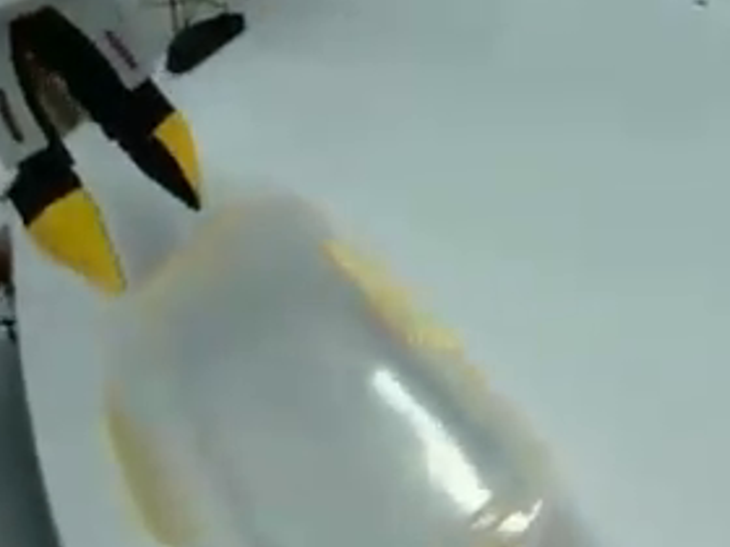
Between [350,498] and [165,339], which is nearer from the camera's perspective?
[350,498]

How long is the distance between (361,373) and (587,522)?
4.83 inches

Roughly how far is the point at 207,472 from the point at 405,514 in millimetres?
107

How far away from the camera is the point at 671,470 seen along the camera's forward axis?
6.98 inches

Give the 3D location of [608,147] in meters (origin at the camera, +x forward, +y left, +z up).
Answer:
(0.287, -0.134, 0.077)

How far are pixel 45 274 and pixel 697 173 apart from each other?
50.0cm

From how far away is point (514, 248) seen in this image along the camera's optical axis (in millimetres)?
265

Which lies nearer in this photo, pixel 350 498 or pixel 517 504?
pixel 517 504

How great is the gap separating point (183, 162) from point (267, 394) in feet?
0.40

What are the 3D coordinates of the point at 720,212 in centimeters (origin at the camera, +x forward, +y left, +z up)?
(23.6, -17.5, 3.9)

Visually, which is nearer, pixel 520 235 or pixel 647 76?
pixel 520 235

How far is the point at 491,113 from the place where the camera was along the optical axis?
1.101 feet

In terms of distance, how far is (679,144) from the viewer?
0.27 meters

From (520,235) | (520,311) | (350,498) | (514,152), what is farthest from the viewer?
(514,152)

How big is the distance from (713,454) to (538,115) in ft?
0.74

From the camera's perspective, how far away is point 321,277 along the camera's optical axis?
300mm

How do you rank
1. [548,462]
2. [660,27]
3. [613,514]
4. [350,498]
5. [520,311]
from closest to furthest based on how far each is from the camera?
1. [613,514]
2. [548,462]
3. [350,498]
4. [520,311]
5. [660,27]

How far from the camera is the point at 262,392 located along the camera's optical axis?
27.1cm

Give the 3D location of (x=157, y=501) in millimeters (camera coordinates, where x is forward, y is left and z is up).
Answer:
(257, 112, -113)

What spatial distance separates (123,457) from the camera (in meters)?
0.28

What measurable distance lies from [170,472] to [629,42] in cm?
40.4

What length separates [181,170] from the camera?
10.10 inches

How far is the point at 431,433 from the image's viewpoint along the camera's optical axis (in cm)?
22.4
